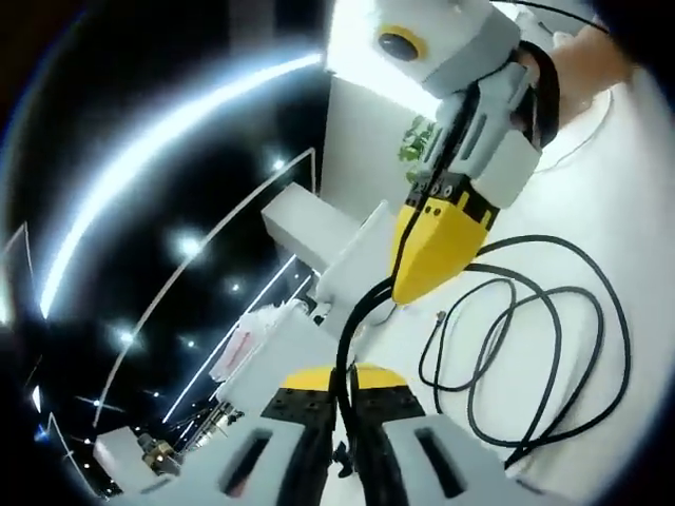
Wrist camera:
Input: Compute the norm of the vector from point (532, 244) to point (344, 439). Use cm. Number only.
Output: 41.1
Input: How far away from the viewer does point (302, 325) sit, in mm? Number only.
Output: 642
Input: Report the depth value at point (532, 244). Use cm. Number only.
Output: 19.6
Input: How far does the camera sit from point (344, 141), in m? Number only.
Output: 3.172
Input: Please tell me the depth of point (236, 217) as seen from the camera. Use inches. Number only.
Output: 118.9
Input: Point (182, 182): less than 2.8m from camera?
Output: yes
